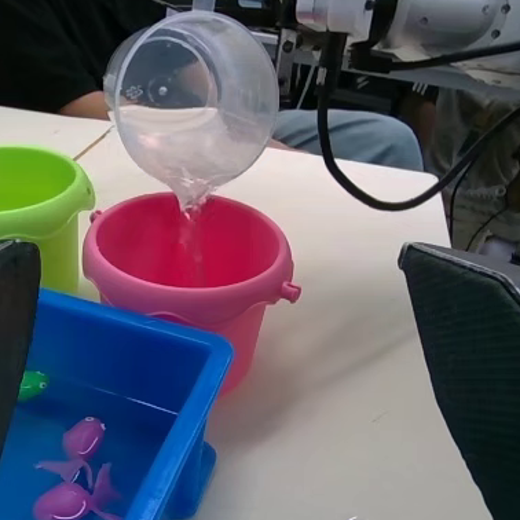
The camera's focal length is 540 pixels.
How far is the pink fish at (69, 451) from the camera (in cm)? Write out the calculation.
True size ≈ 3.0 cm
Endpoints: (63, 479), (77, 422)
Apparent size = √((77 − 63)² + (479 − 422)²) = 59 px
Depth = focal length × true size / apparent size = 540 × 3.0 / 59 = 27.5 cm
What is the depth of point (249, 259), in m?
0.334
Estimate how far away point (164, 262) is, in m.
0.353
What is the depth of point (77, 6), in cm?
90.2
